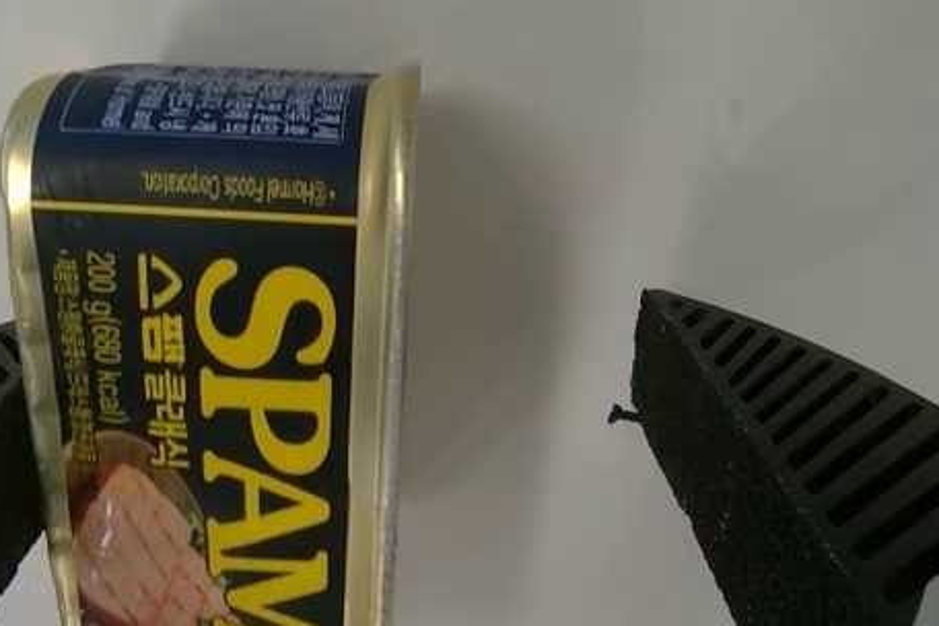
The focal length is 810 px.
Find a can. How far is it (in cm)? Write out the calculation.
Pixel: (209, 217)
Opposite edges: (23, 364), (401, 383)
Apparent span = sqrt((401 - 23)**2 + (383 - 364)**2) = 378 px
Actual span ~ 5.0 cm
Distance from the camera = focal length * actual span / apparent span = 810 * 5.0 / 378 = 10.7 cm
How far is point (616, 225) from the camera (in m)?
0.159
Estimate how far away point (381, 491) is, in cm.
11.4
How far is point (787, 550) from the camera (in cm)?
7.9
